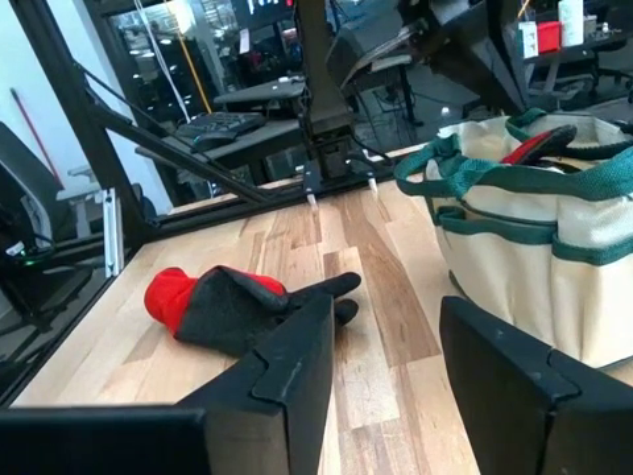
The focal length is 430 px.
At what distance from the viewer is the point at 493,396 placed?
74 mm

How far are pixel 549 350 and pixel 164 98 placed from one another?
3225 millimetres

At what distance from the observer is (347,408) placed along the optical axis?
0.999 ft

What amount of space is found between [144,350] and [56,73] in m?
0.431

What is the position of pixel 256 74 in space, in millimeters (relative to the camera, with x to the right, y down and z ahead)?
(-424, -1169, 3099)

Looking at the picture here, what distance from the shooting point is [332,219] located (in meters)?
0.634

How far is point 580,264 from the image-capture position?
0.734ft

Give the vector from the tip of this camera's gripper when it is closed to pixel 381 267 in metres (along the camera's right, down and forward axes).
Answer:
(0.054, 0.014, 0.363)

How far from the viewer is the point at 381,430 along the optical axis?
0.278 meters

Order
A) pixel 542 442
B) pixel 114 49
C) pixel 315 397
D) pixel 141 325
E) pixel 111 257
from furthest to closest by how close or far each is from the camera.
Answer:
pixel 114 49 > pixel 111 257 > pixel 141 325 > pixel 315 397 > pixel 542 442

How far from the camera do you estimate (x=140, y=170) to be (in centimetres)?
252.2

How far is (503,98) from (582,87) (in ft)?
12.515

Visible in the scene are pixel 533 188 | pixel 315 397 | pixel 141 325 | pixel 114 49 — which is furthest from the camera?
pixel 114 49

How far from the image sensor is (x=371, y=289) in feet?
1.430

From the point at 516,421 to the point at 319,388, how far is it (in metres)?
0.036

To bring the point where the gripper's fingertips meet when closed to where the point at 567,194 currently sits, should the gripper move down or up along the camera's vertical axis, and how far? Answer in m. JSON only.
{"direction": "up", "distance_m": 0.041}

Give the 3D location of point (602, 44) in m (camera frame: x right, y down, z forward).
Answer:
(1.473, -1.000, 2.073)

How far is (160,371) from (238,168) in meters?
0.750

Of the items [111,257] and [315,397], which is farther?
[111,257]

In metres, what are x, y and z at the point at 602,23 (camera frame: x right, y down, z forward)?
(1.543, -1.161, 2.170)

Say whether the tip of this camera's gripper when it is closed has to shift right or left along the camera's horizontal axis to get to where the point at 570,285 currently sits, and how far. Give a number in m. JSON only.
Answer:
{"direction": "right", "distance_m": 0.127}

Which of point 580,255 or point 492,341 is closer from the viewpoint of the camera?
point 492,341

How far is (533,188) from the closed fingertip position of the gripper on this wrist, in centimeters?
15.3

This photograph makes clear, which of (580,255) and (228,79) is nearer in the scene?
(580,255)

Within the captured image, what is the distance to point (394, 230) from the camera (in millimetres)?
545

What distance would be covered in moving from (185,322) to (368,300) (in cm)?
18.4

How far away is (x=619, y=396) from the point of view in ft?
0.182
